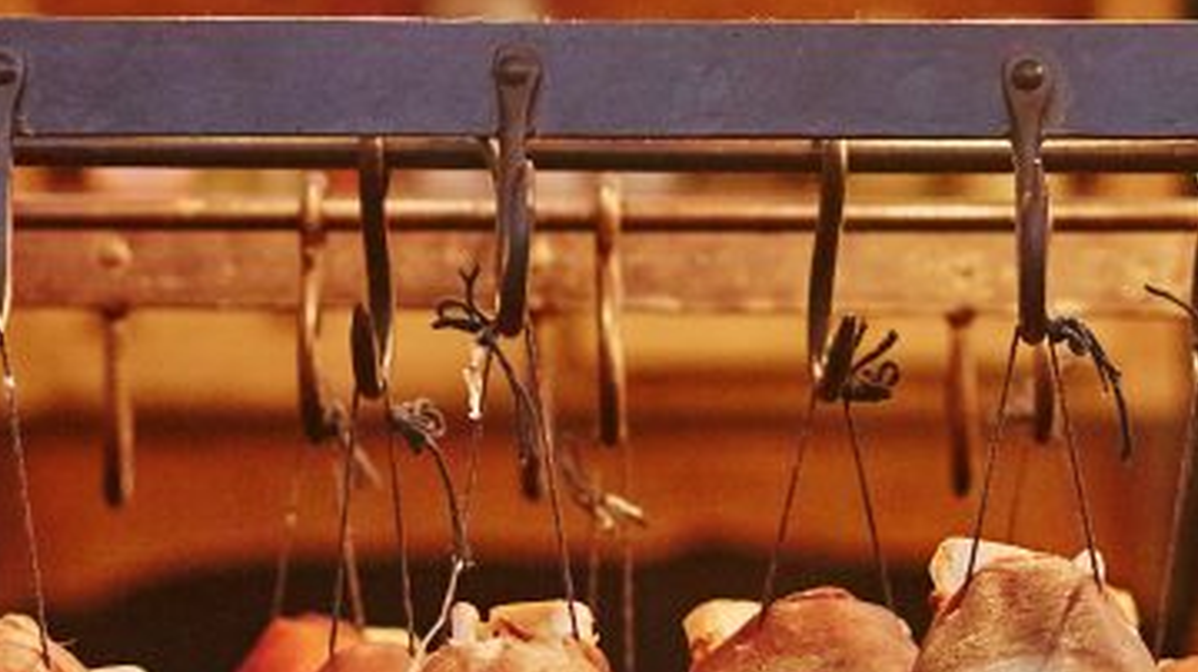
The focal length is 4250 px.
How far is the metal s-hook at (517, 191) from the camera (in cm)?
224.0
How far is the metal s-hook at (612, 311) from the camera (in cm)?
269.7
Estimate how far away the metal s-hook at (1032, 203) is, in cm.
223.6
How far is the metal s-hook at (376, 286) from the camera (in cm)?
232.0
